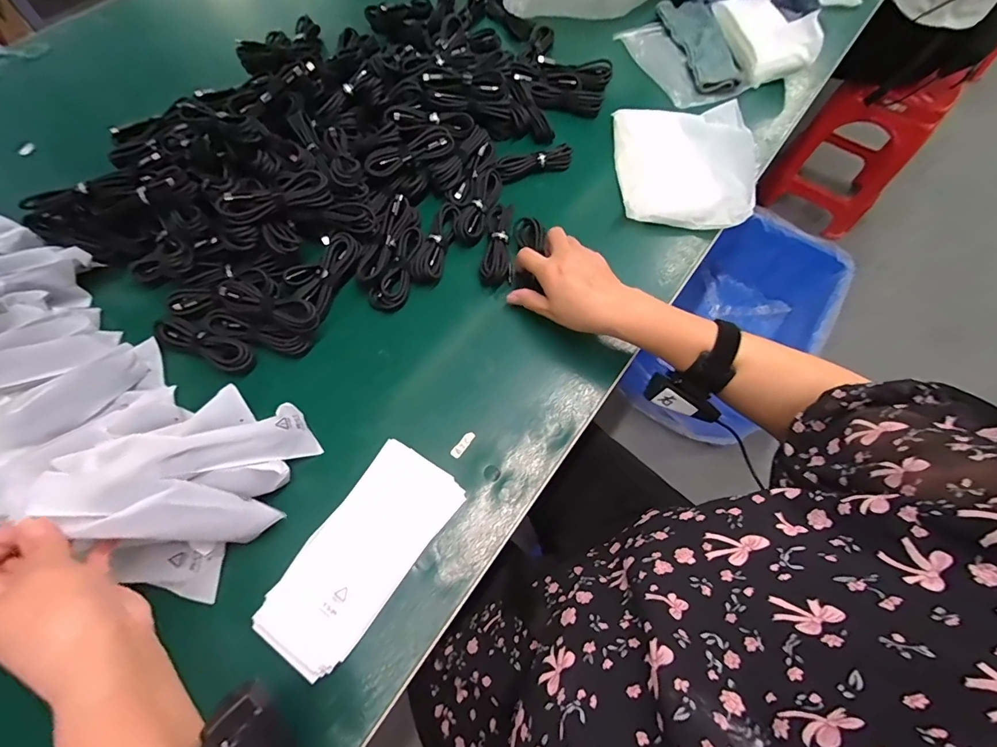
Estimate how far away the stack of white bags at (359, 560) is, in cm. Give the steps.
Endpoints: (431, 461), (283, 657)
Real span ~ 21.3 cm
Apparent span = sqrt((431 - 283)**2 + (657 - 461)**2) = 246 px
Focal length ~ 430 px
Distance from the camera = focal length * real span / apparent span = 430 * 21.3 / 246 = 37.2 cm
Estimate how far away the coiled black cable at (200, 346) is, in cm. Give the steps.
Endpoints: (157, 322), (255, 365)
Real span ~ 11.1 cm
Apparent span = sqrt((255 - 157)**2 + (365 - 322)**2) = 107 px
Distance from the camera = focal length * real span / apparent span = 430 * 11.1 / 107 = 44.6 cm
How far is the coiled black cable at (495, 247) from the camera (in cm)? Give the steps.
Endpoints: (504, 205), (491, 288)
Real span ~ 9.9 cm
Apparent span = sqrt((504 - 491)**2 + (288 - 205)**2) = 84 px
Distance from the camera = focal length * real span / apparent span = 430 * 9.9 / 84 = 50.7 cm
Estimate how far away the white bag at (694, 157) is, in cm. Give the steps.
Endpoints: (614, 164), (758, 165)
Real span ~ 19.0 cm
Apparent span = sqrt((758 - 614)**2 + (165 - 164)**2) = 144 px
Distance from the camera = focal length * real span / apparent span = 430 * 19.0 / 144 = 56.7 cm
